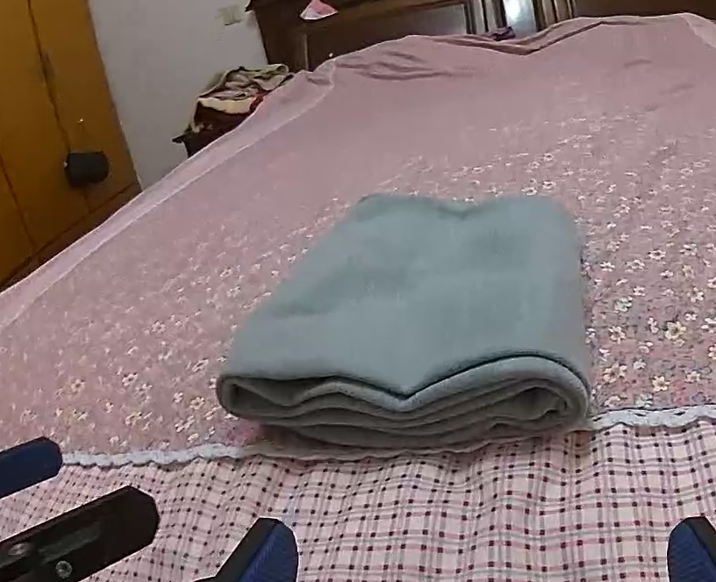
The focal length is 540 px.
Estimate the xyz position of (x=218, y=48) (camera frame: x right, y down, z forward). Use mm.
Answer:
(-797, -1293, 2621)

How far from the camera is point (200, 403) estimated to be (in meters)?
0.340

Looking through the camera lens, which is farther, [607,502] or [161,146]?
[161,146]

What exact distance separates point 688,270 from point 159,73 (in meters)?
3.092

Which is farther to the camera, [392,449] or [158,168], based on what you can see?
[158,168]

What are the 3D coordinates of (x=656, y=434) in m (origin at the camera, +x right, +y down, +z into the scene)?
(0.131, 0.062, 0.207)

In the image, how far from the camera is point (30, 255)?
238.3 centimetres

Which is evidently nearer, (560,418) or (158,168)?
(560,418)

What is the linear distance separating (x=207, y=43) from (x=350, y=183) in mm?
2448

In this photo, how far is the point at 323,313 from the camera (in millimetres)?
293

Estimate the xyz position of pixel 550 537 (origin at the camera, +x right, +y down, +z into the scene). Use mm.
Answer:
(73, 96, 185)

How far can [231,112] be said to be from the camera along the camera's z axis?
2.136m

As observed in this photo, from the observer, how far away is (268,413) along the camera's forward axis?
0.891ft

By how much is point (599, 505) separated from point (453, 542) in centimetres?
6.2

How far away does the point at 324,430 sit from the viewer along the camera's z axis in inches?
10.60

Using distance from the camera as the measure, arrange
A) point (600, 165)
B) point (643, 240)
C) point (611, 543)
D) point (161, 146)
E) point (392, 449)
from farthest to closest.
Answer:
point (161, 146) → point (600, 165) → point (643, 240) → point (392, 449) → point (611, 543)

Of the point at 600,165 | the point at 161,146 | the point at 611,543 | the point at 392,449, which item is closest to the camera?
the point at 611,543

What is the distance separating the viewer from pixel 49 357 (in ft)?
1.691

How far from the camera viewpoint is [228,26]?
255.1 cm

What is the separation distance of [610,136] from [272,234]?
40.7 cm

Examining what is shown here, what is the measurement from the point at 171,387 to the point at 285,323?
13.5 cm

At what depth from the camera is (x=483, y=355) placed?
22.8cm

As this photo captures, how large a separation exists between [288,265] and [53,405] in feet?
0.817
